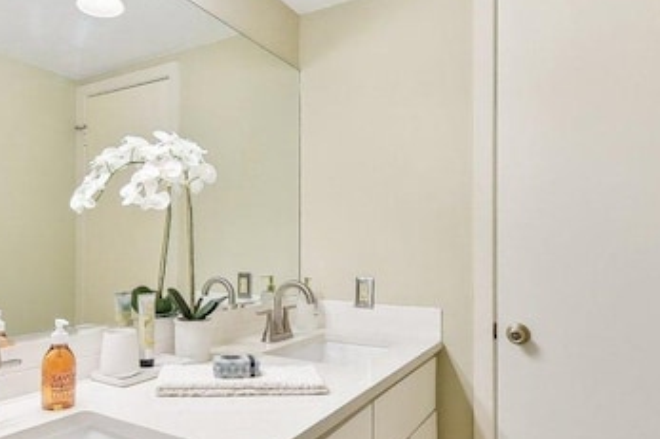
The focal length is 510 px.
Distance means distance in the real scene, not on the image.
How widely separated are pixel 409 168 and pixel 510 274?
19.0 inches

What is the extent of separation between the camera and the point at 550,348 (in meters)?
1.62

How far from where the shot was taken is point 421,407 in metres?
1.58

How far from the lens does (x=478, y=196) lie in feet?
5.70

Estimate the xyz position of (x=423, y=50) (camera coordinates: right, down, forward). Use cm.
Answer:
(30, -57, 188)

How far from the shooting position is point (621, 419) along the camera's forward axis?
1544 mm

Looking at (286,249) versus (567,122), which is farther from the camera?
(286,249)

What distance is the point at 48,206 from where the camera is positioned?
3.69ft

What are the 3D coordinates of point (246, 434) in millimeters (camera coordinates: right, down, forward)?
(-147, 372, 846)

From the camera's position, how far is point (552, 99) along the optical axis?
168 centimetres

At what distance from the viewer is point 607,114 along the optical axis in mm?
1621

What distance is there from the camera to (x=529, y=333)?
1652 mm

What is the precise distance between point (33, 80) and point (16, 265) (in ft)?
1.39

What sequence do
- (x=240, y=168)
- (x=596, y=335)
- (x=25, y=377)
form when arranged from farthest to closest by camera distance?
1. (x=240, y=168)
2. (x=596, y=335)
3. (x=25, y=377)

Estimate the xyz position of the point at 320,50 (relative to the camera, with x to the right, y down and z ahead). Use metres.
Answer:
(-0.06, -0.64, 2.07)

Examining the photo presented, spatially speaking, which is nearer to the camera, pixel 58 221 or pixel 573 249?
pixel 58 221

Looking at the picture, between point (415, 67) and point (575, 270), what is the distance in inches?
32.9

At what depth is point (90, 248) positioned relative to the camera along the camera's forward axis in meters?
1.22

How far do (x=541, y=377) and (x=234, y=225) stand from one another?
3.57ft

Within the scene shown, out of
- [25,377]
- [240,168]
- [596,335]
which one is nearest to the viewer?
[25,377]

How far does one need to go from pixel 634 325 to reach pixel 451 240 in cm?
54

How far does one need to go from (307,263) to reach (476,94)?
827 millimetres
